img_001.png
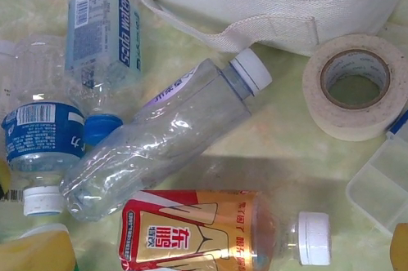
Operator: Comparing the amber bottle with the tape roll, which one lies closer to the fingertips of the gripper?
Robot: the amber bottle
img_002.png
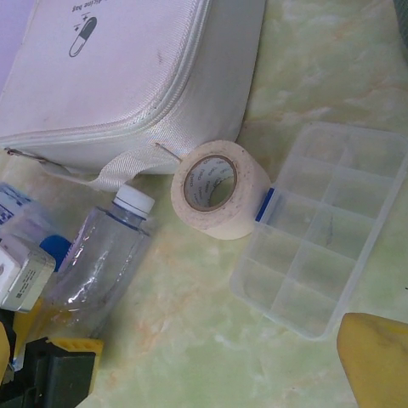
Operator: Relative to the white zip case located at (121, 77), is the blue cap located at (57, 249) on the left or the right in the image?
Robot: left
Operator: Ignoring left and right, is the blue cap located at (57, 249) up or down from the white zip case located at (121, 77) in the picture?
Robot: down
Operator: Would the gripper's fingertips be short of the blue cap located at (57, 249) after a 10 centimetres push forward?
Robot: yes
